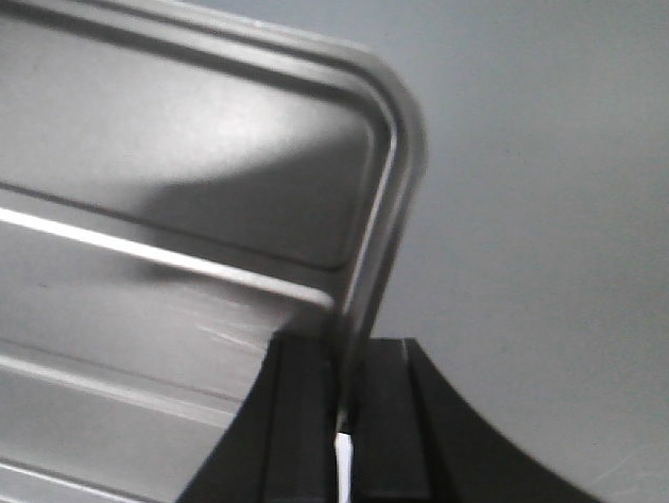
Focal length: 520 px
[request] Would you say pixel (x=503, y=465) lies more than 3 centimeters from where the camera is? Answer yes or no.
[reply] Yes.
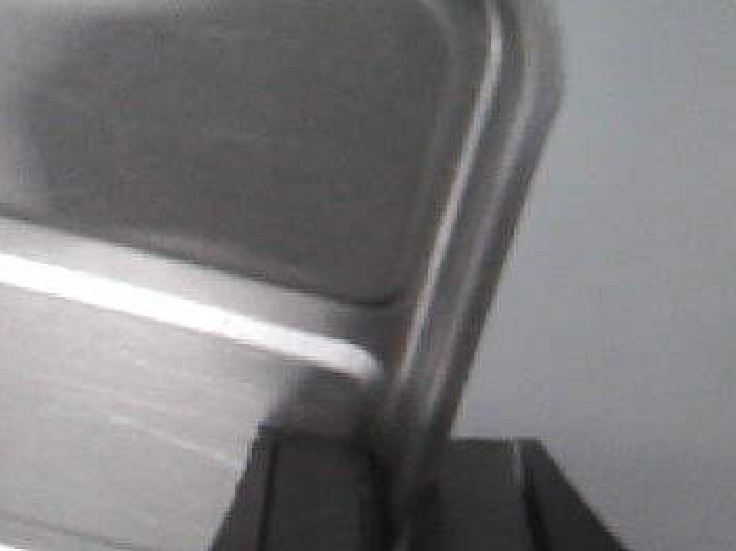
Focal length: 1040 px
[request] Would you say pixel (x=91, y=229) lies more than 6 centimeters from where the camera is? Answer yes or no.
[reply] Yes.
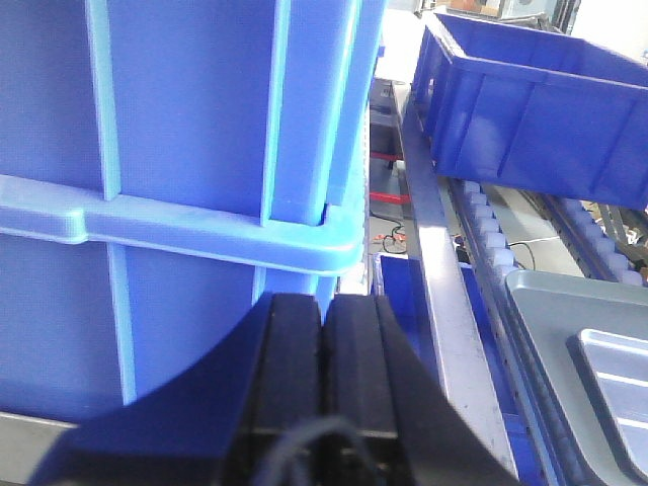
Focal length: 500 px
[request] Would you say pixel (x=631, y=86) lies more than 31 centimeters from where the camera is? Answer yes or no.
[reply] Yes.
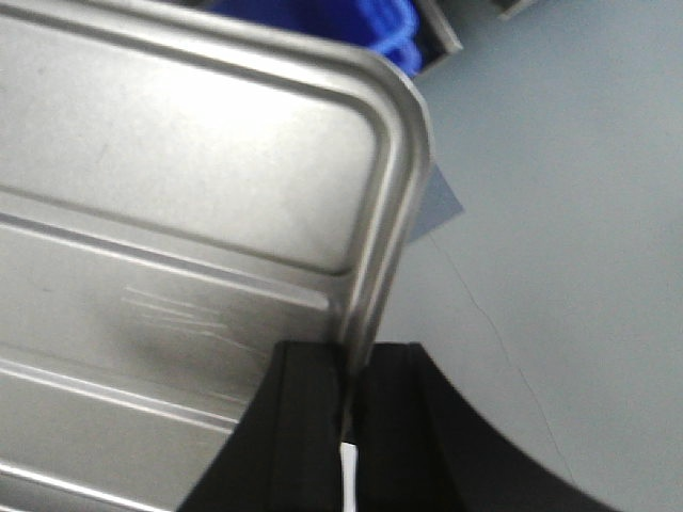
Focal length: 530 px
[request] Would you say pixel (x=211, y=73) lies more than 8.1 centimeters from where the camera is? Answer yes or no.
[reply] Yes.
